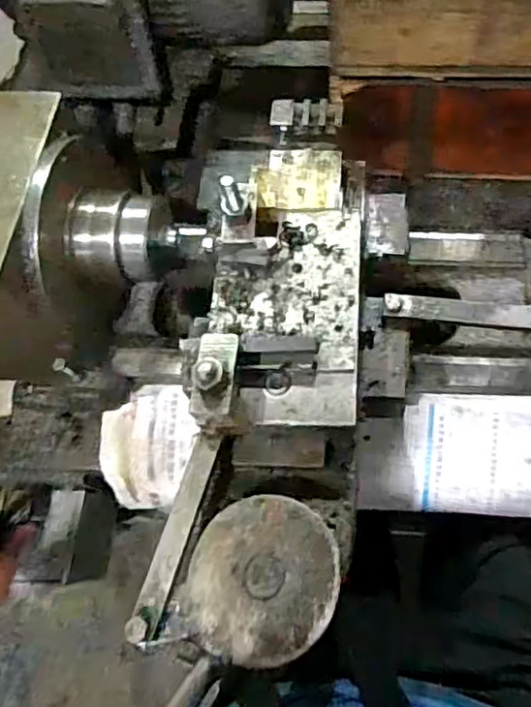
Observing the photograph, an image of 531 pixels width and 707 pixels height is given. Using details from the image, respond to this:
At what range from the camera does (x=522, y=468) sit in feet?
1.898

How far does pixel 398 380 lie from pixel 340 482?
0.091 metres

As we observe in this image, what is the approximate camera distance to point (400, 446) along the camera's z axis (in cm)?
60.1

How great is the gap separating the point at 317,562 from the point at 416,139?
1.486 feet

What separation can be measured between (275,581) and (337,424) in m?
0.108

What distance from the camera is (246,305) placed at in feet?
1.587

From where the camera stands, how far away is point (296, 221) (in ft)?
1.629

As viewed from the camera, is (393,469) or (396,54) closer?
(396,54)

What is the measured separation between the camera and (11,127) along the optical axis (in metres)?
0.455

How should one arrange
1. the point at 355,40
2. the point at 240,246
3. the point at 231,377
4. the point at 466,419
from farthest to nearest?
the point at 466,419
the point at 355,40
the point at 240,246
the point at 231,377

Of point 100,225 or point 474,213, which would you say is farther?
point 474,213

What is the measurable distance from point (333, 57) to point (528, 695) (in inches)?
22.66

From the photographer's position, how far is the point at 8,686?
1308 millimetres

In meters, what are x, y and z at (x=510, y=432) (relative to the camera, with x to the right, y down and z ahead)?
(0.230, 0.073, 0.581)

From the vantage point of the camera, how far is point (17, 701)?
4.271ft

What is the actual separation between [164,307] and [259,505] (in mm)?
313

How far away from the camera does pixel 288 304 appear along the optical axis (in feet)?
1.567

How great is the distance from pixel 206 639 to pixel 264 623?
0.124 feet

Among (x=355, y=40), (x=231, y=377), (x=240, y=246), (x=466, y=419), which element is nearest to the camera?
(x=231, y=377)

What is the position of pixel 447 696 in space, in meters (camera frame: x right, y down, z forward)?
(0.154, 0.281, 0.555)

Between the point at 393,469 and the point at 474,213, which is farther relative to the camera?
the point at 474,213

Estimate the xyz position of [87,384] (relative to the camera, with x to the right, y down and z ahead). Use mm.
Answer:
(-147, 23, 561)

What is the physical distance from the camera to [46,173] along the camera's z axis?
1.412 ft
